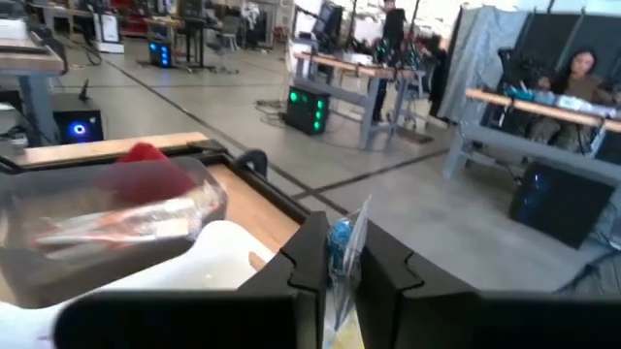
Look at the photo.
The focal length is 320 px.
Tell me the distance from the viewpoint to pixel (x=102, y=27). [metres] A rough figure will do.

Approx. 5.34 metres

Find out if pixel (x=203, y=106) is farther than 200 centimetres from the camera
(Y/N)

Y

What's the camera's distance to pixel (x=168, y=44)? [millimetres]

Approx. 5542 millimetres

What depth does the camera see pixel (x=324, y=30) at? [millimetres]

Approx. 4002 millimetres

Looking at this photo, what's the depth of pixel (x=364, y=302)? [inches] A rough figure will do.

Approx. 3 inches

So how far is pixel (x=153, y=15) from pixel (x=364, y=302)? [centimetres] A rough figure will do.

Approx. 671 centimetres

